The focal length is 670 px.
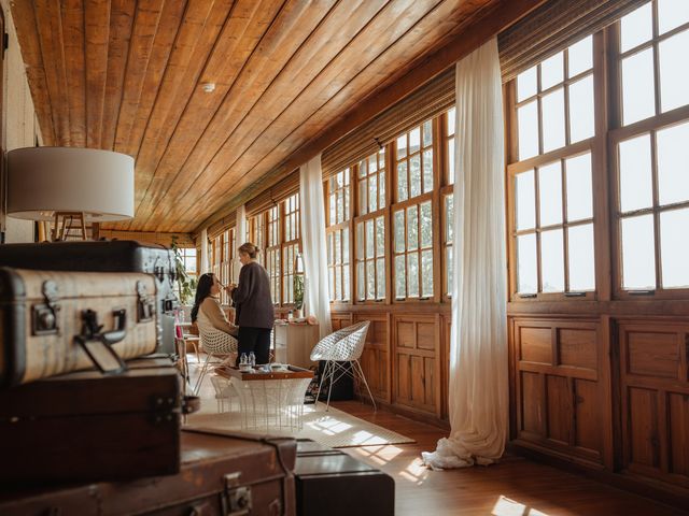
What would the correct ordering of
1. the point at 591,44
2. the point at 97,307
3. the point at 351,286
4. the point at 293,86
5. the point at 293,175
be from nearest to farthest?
the point at 97,307 → the point at 591,44 → the point at 293,86 → the point at 351,286 → the point at 293,175

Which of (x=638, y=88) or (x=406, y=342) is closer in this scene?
(x=638, y=88)

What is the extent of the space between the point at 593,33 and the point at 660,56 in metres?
0.39

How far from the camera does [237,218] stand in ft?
38.2

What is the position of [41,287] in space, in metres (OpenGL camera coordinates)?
(-0.62, -0.06, -1.38)

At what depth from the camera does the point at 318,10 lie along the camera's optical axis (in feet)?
13.8

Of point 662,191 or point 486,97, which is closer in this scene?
point 662,191

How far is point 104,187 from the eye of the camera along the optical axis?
293cm

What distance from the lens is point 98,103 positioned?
6.11 metres

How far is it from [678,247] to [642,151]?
1.81 feet

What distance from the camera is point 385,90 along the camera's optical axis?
5.77 m

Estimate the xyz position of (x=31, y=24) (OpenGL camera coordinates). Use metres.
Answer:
(-2.02, 1.51, -4.33)

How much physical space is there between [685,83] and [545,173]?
111 centimetres

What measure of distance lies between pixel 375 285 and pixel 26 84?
3550 millimetres

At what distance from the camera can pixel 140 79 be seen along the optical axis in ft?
17.8

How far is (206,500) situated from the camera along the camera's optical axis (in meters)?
1.67

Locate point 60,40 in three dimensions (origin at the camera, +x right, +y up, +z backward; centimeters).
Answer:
(-195, 150, -461)

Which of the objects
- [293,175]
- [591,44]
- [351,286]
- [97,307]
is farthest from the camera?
[293,175]

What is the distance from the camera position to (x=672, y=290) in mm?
3197

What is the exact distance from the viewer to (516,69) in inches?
164

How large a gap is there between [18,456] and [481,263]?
3.28 m

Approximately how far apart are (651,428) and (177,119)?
5.11 m

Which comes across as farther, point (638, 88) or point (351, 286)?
point (351, 286)
